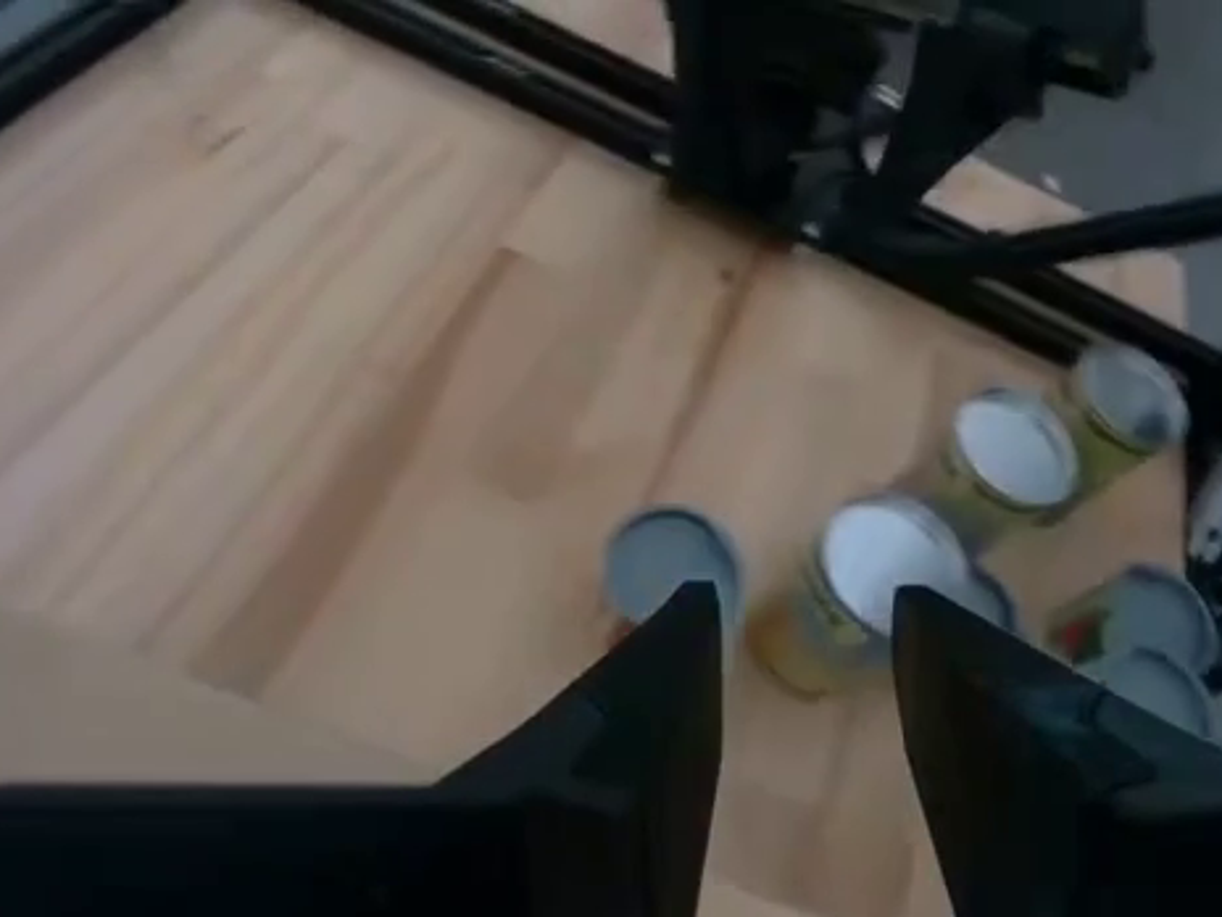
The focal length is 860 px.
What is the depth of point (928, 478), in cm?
43.4
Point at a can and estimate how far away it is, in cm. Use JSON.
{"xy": [883, 549], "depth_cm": 36.9}
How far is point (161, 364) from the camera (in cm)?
40.7
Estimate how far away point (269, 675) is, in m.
0.357
